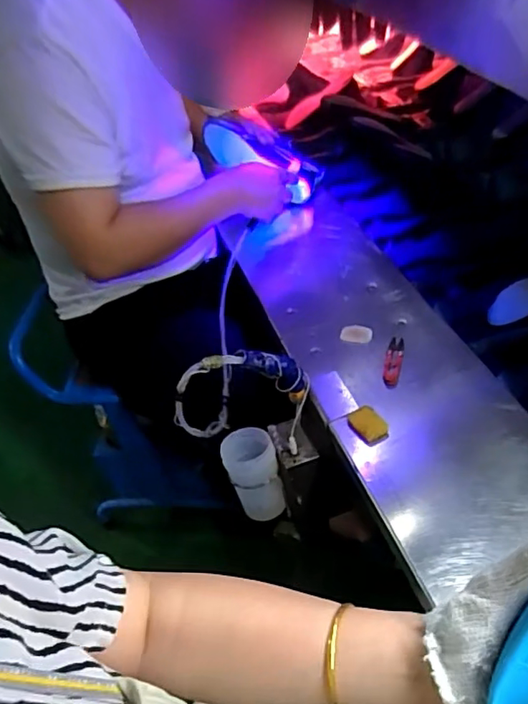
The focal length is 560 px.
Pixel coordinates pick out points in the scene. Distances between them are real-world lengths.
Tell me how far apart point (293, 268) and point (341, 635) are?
81.8 cm

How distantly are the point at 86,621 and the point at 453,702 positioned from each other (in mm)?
191

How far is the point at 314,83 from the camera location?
6.173 feet

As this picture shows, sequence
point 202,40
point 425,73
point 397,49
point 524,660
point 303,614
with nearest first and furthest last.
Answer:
1. point 524,660
2. point 303,614
3. point 202,40
4. point 425,73
5. point 397,49

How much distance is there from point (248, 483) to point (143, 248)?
42.0 centimetres

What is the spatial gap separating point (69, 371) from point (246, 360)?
651 mm

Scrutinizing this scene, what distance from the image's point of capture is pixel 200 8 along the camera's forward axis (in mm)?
1054

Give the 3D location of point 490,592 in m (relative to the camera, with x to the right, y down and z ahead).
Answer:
(0.114, 0.121, 0.248)

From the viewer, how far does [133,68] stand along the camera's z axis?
39.47 inches

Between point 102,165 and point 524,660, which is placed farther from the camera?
point 102,165

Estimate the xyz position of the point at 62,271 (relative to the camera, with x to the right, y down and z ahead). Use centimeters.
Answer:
(-35.6, -12.8, 114.2)

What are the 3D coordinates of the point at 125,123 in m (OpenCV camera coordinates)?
(-0.195, -0.325, 0.964)

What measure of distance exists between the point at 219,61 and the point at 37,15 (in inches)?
11.94

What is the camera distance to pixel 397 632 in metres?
0.280

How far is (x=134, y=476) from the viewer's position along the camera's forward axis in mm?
1360

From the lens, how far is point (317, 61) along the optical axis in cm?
214.4

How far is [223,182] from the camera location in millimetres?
1002

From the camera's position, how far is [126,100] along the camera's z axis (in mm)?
963

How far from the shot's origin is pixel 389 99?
1.782 m

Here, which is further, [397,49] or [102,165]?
[397,49]

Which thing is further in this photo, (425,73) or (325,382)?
(425,73)

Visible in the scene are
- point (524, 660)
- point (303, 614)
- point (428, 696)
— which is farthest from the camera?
point (303, 614)

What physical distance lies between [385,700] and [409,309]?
68.7cm
